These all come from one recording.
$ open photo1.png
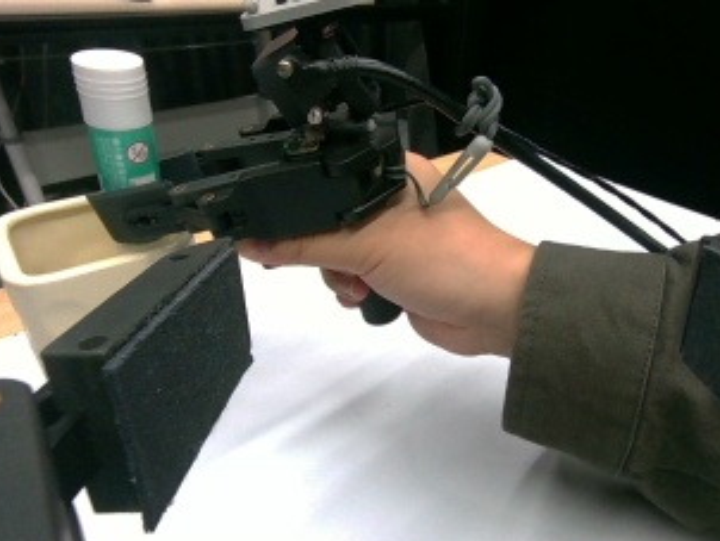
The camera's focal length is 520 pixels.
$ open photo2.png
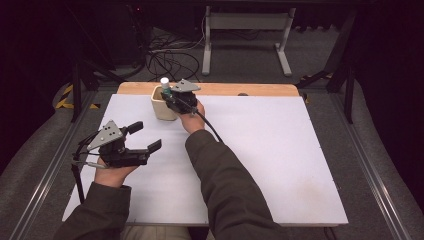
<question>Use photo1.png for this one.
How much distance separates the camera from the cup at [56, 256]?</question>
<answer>About 285 millimetres from the camera.</answer>
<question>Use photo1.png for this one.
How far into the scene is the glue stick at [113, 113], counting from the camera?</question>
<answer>About 217 millimetres from the camera.</answer>
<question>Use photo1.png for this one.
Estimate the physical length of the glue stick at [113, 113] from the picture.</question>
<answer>I make the glue stick at [113, 113] about 58 millimetres.</answer>
